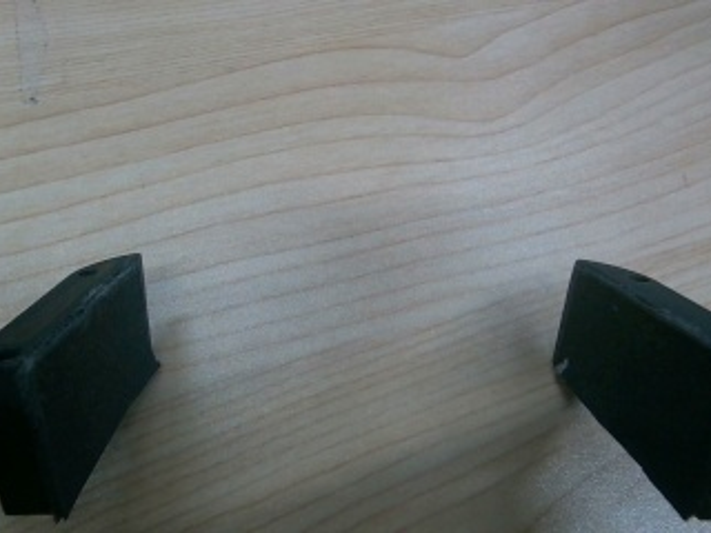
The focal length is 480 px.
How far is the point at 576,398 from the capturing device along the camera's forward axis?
0.103 metres

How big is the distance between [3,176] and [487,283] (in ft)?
0.395

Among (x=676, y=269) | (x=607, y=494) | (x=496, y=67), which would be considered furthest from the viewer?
(x=496, y=67)

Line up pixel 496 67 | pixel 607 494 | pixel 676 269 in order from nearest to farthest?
1. pixel 607 494
2. pixel 676 269
3. pixel 496 67

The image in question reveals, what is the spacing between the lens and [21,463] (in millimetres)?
58

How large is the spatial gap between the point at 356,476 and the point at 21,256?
88 millimetres

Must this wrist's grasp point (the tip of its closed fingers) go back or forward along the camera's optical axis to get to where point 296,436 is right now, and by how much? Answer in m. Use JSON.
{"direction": "back", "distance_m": 0.021}

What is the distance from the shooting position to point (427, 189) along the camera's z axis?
122 millimetres

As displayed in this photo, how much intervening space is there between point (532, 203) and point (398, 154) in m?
0.035

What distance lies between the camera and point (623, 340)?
7.8 cm

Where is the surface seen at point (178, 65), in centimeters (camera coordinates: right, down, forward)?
(-5.0, -5.7, 13.3)

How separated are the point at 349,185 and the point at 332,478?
6.7 cm

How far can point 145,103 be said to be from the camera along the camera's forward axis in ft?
0.414

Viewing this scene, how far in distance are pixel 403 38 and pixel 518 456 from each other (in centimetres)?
11.7

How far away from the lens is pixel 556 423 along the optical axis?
10.0 cm

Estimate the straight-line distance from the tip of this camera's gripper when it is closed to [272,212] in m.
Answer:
0.028

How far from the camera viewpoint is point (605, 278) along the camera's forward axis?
0.082 metres

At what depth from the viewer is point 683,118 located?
14.0 cm

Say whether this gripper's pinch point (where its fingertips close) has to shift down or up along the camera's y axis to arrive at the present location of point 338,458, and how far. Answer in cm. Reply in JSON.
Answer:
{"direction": "down", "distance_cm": 2.9}

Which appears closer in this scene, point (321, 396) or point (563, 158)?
point (321, 396)

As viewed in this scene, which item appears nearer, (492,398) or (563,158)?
(492,398)

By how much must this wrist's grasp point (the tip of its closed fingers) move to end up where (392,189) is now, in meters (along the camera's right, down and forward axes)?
(0.010, -0.026, 0.007)

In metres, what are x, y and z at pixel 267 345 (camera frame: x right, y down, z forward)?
(-0.019, 0.017, 0.100)

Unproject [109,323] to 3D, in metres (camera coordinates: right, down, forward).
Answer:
(-0.038, 0.009, 0.072)

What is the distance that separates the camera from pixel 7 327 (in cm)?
6.1

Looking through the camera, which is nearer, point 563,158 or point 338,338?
point 338,338

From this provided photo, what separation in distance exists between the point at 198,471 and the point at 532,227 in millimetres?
92
